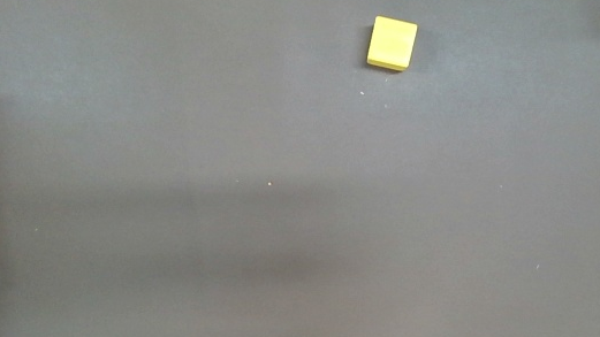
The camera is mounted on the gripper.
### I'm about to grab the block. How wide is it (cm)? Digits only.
5.2

